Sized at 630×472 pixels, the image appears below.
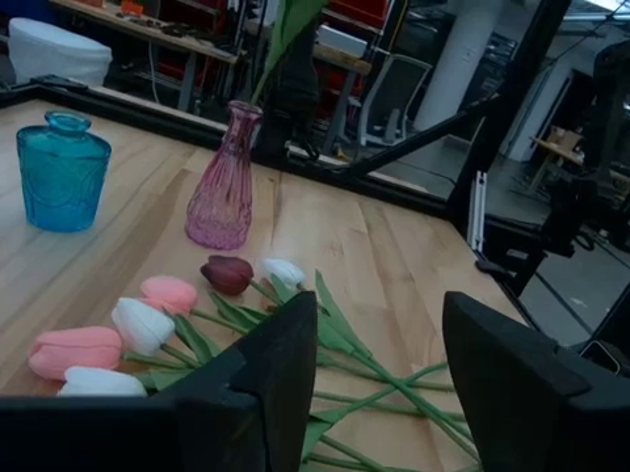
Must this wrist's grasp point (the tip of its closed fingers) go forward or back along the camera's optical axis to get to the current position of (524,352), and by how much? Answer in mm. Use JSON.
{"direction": "back", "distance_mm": 39}

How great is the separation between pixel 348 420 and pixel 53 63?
2542 millimetres

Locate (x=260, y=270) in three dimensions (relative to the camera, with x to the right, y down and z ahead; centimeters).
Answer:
(-5.6, 3.6, 44.8)

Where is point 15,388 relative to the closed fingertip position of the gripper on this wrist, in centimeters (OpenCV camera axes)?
(-19.4, 7.0, 15.2)

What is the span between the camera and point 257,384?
0.201ft

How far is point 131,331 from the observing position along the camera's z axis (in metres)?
0.282

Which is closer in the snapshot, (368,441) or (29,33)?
(368,441)

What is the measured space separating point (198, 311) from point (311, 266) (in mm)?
169

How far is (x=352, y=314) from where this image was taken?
42.8 centimetres

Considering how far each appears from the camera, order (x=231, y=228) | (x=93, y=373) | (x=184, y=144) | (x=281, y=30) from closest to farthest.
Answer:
(x=93, y=373) < (x=281, y=30) < (x=231, y=228) < (x=184, y=144)

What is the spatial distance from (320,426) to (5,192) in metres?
0.382

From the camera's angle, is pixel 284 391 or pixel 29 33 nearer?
pixel 284 391

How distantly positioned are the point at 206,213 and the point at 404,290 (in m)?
0.242

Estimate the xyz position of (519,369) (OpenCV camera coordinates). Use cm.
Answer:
(3.4, 2.2, 6.7)

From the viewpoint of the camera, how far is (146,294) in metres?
0.339

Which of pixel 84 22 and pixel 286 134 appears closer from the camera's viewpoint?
pixel 286 134

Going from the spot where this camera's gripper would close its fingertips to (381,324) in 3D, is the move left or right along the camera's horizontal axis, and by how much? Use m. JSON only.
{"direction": "right", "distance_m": 0.050}

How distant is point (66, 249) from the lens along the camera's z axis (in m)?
0.386

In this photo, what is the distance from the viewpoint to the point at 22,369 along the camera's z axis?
0.273m

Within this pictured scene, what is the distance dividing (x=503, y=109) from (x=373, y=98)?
234.9cm

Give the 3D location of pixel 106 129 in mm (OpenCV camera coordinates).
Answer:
(-319, -164, 676)

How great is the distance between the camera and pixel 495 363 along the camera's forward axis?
0.076m

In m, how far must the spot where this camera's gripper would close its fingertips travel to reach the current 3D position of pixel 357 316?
0.325

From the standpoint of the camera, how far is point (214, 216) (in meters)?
0.445

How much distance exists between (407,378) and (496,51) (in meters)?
4.867

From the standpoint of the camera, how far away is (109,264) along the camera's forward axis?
38.5cm

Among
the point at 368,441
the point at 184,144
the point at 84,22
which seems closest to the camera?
the point at 368,441
